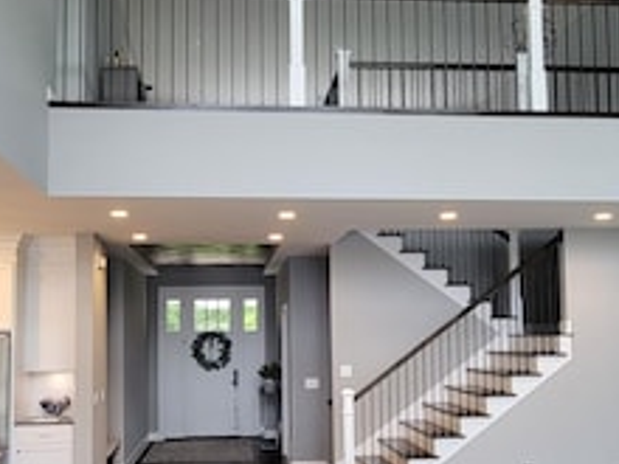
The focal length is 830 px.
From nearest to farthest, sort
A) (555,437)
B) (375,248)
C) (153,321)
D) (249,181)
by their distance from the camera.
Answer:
(249,181) < (555,437) < (375,248) < (153,321)

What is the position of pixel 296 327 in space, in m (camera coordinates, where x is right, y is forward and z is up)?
(-0.15, 10.05, -1.18)

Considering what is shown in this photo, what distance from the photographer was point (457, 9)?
9966mm

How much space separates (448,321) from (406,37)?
361cm

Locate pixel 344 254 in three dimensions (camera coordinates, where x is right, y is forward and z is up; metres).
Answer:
(0.38, 8.68, -0.25)

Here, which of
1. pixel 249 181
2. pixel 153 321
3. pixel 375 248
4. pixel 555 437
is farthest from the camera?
pixel 153 321

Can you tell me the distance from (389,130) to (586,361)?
10.3 feet

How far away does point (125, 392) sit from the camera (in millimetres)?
10432

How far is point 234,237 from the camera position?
7954mm

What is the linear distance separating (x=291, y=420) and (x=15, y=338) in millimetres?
3568

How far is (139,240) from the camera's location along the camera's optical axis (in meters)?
8.14

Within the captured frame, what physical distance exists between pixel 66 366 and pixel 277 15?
4.77 metres

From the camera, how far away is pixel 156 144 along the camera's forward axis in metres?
5.67

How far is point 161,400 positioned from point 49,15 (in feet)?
27.3

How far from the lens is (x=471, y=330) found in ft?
28.3

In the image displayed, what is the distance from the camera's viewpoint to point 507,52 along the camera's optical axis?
32.6 feet

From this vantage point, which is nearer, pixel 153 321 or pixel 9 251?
pixel 9 251

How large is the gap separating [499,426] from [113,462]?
469cm

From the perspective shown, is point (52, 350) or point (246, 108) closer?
point (246, 108)

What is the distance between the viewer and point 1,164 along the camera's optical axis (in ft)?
15.3

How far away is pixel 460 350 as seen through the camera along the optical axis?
861 cm

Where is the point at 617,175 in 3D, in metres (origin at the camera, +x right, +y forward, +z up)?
(2.25, 6.01, 0.40)

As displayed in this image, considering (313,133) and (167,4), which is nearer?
(313,133)
